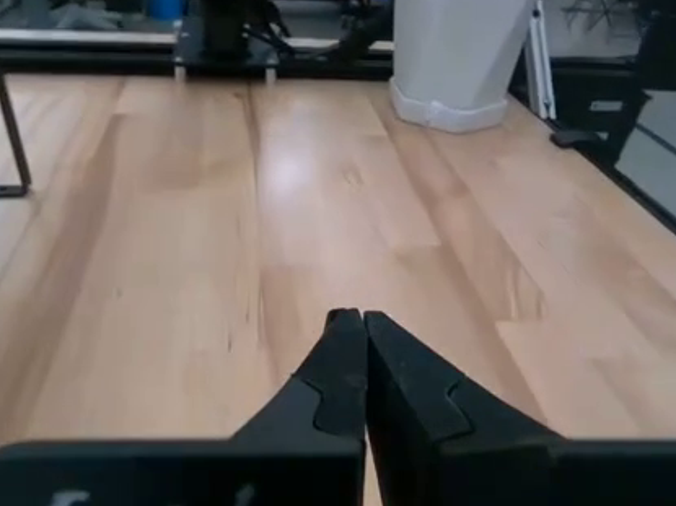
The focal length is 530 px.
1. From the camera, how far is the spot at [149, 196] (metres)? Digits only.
0.409
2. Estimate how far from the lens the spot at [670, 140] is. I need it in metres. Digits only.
2.619
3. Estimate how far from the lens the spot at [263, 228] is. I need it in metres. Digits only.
0.385
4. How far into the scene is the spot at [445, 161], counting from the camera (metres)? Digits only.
0.504
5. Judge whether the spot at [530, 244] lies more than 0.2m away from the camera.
Yes.
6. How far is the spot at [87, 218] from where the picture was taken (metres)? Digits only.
0.377
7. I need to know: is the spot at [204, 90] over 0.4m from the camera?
Yes.
